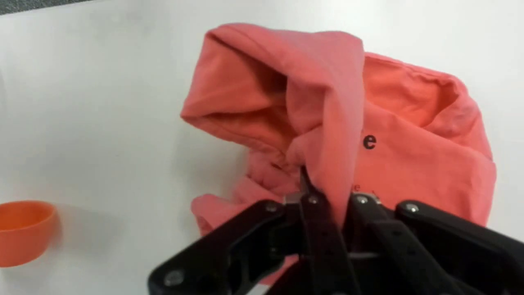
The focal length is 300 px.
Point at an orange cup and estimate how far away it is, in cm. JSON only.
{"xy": [26, 233], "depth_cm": 26.3}
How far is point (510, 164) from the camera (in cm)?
31.5
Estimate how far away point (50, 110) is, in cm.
29.8
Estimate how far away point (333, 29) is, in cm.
30.6
